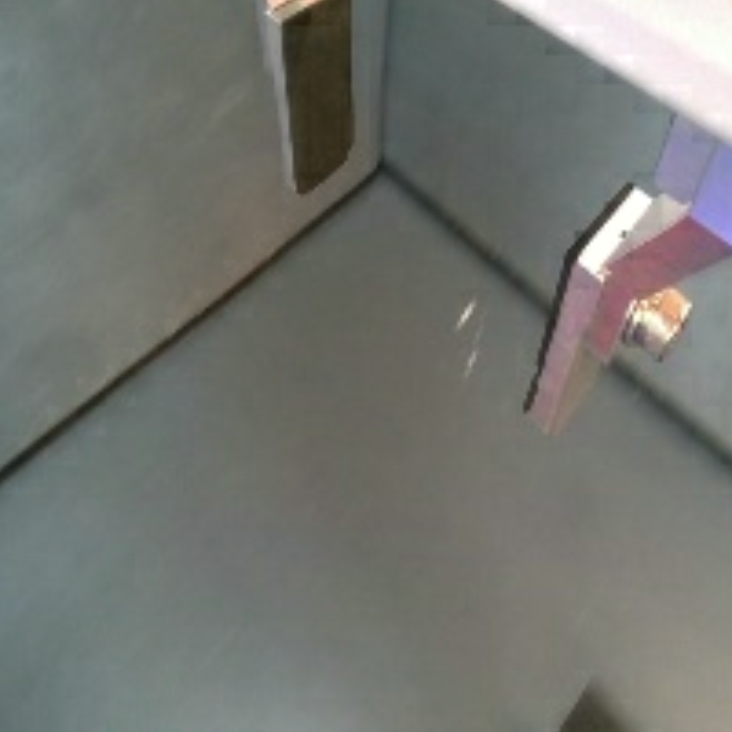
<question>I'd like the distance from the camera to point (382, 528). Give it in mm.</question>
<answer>300</answer>
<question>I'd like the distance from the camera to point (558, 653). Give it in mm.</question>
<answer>266</answer>
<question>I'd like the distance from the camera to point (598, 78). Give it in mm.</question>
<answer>344</answer>
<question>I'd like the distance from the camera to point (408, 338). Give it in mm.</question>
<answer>362</answer>
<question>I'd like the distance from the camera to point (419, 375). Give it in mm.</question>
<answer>348</answer>
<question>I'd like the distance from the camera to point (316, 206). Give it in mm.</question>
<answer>409</answer>
